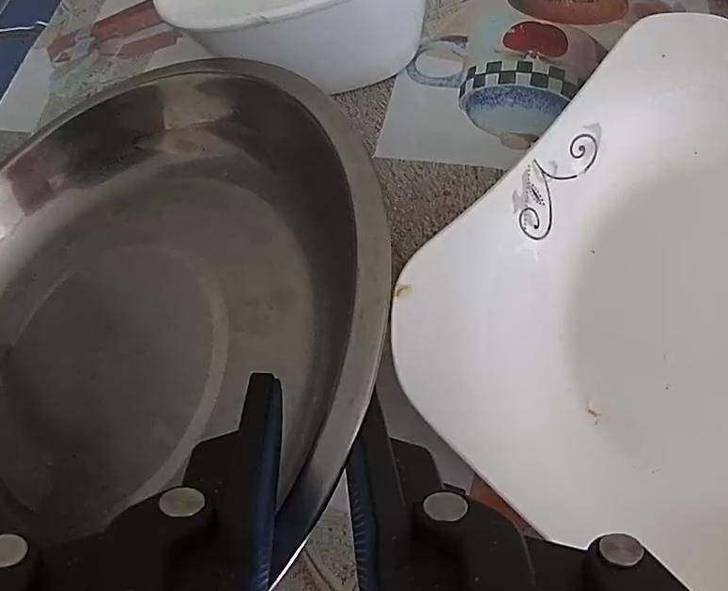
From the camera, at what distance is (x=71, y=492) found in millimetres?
163

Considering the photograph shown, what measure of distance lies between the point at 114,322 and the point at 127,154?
71mm

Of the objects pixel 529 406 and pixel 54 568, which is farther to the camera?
pixel 529 406

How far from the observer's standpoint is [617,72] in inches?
6.54

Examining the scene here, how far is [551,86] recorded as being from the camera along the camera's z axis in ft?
0.660

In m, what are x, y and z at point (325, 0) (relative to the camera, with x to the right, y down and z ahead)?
(-0.010, -0.091, 0.162)

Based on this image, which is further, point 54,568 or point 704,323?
point 704,323

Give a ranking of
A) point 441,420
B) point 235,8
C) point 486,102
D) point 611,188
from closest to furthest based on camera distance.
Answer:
point 441,420 < point 611,188 < point 486,102 < point 235,8

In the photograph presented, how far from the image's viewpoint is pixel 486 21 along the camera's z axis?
0.220 meters

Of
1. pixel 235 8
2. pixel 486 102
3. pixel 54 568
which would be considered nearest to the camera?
pixel 54 568

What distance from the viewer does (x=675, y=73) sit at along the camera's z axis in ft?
0.539

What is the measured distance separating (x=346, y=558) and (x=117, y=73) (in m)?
0.256

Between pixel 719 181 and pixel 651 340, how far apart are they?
2.39 inches

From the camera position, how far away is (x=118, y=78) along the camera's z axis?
26.7 cm

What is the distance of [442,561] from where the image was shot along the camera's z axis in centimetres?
7.6

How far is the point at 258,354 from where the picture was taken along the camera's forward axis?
0.162 metres

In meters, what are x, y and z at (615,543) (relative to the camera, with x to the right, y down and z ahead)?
(0.037, 0.036, 0.073)

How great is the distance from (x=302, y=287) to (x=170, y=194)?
73mm

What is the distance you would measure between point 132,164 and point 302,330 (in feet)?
0.359

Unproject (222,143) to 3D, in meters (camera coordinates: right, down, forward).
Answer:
(-0.050, -0.054, 0.194)

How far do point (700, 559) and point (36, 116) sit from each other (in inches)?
14.24

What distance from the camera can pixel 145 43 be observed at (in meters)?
0.271

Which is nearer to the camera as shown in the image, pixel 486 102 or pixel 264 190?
pixel 264 190
